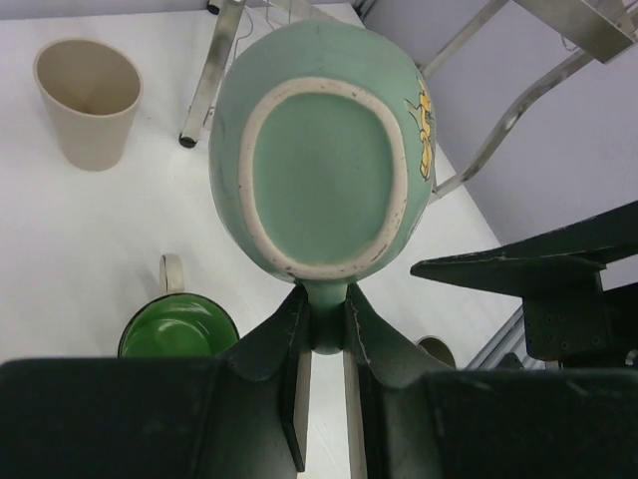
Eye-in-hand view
Pushing it toward the image centre, which direction does the dish rack located at x=596, y=29 go: right or left?
Answer:
left
The dish rack located at x=596, y=29 should sit in the middle of the final image. Adding canvas is not allowed, only trimming: which side, left or right?
Answer:
left
